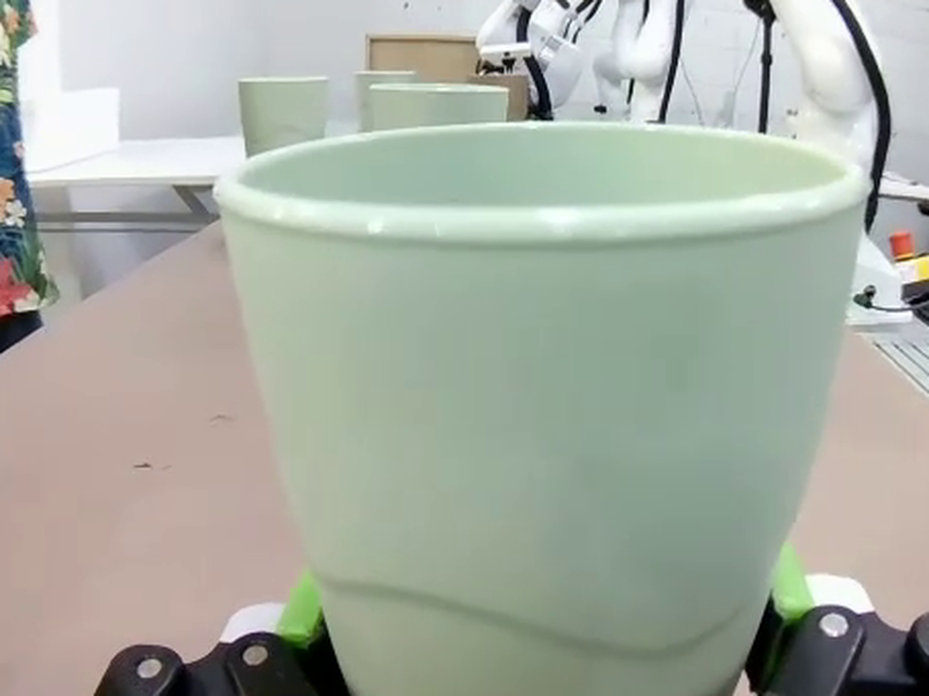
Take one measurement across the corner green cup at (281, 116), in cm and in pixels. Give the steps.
Real span ≈ 8.2 cm
Endpoints: (241, 116), (327, 116)
Apparent span = 327 - 241 = 86 px
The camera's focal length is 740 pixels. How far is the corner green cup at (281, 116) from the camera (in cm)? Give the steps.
Distance = focal length × real span / apparent span = 740 × 8.2 / 86 = 70.6 cm
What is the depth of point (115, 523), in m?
0.27
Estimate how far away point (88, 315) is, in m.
0.51
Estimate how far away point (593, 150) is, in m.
0.12
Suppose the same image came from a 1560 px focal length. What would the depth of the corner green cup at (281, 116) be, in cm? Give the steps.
Distance = focal length × real span / apparent span = 1560 × 8.2 / 86 = 148.7 cm
